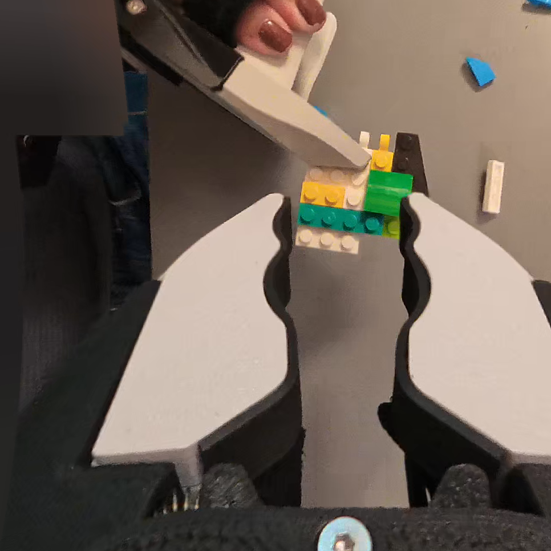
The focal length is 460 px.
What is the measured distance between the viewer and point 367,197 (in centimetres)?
16.2

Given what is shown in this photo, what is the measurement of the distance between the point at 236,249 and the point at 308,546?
0.201 ft

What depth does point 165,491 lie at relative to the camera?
0.218 ft

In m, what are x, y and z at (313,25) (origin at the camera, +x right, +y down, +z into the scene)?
(0.014, -0.090, 0.156)

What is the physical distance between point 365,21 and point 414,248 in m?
0.18

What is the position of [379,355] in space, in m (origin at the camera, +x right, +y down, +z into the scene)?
(0.053, 0.038, 0.228)

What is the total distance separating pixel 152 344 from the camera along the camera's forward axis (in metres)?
0.08

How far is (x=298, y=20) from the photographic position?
0.15m

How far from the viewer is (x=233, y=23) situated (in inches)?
5.90

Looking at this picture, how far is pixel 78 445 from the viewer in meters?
0.07

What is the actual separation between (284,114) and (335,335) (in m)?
0.12

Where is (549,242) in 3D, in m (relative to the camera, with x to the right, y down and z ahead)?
(0.128, -0.016, 0.197)

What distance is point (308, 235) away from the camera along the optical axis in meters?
0.17

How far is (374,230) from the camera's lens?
162mm

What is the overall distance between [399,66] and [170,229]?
0.15 meters

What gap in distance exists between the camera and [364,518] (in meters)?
0.05
